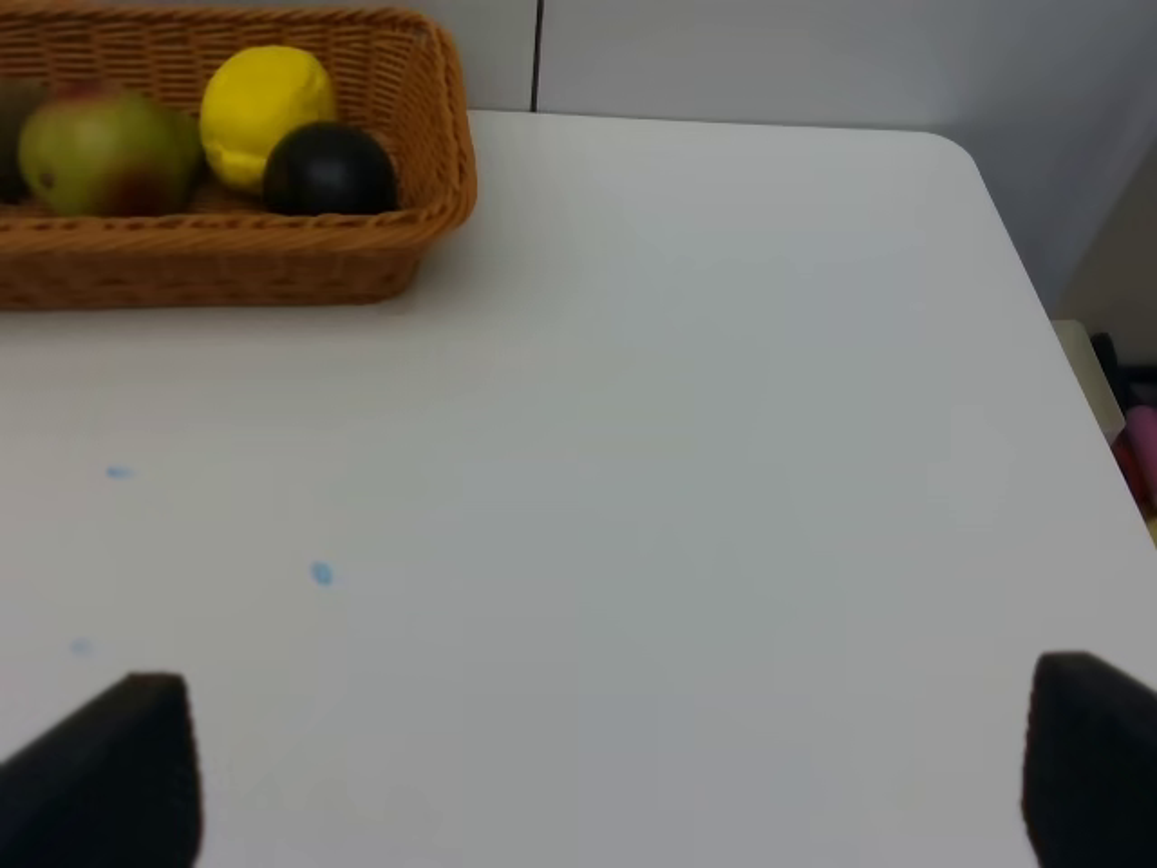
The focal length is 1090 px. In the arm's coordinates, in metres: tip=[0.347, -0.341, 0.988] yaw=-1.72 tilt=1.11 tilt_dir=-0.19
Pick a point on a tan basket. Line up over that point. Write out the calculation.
Tan basket: at (235, 254)
Where the gripper would land: below the picture
Error right in the picture ≈ -0.136 m
Error up in the picture ≈ 0.322 m
Picture right, in the arm's axes = (cos(yaw), sin(yaw)) = (cos(-1.72), sin(-1.72)) = (-0.149, -0.989)
Picture up, in the arm's axes = (-sin(yaw), cos(yaw)) = (0.989, -0.149)
Move = error right * picture right + error up * picture up = -0.136 * (-0.149, -0.989) + 0.322 * (0.989, -0.149) = (0.339, 0.087) m
Target = tip + move = (0.347, -0.341) + (0.339, 0.087) = (0.686, -0.254) m
Length of the move = sqrt(0.339^2 + 0.087^2) = 0.350 m
Lined up before the move (within 0.02 m)? 0.350 >= 0.02, so no
